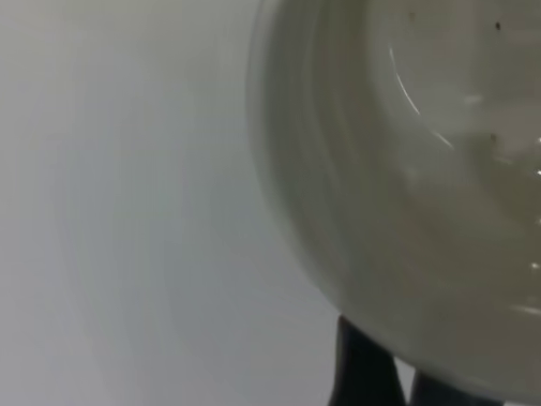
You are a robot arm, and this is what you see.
### Which of these two is further from the camera: the surface at (x=28, y=331), the surface at (x=295, y=374)?
(a) the surface at (x=295, y=374)
(b) the surface at (x=28, y=331)
b

### Let me check the distance from the surface at (x=168, y=140) to the surface at (x=149, y=371).
(a) 20.5 centimetres
(b) 5.1 centimetres
(c) 41.3 centimetres
(d) 10.2 centimetres
d

### does the surface at (x=174, y=79) sit further than 10 centimetres away from the lens
(a) No
(b) Yes
b

### Let me know the depth of the surface at (x=236, y=88).
(a) 20.0 centimetres
(b) 13.9 centimetres
a

### How far into the scene is the surface at (x=149, y=371), counting from the camera?
(a) 26.6 centimetres
(b) 83.9 centimetres
(c) 47.3 centimetres
(d) 149.0 centimetres
a

